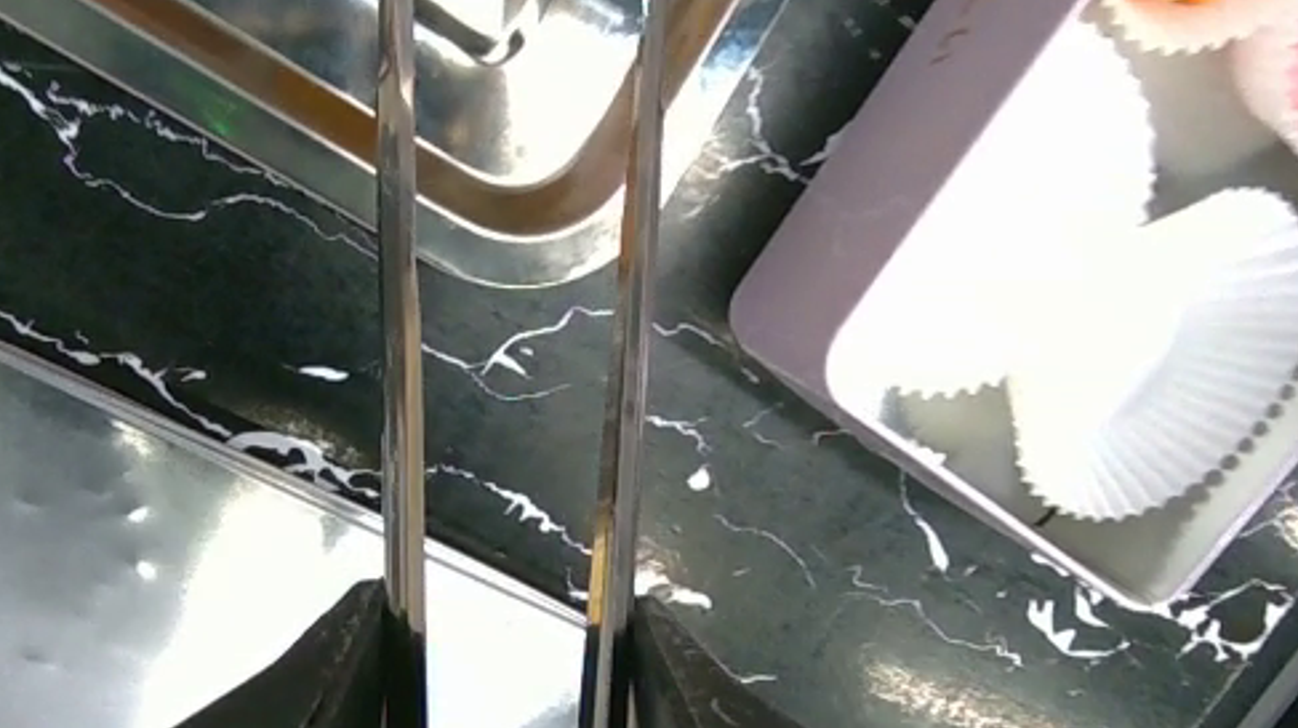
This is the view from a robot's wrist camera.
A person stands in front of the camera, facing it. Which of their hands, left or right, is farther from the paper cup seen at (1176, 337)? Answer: right
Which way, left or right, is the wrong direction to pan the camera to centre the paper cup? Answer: left
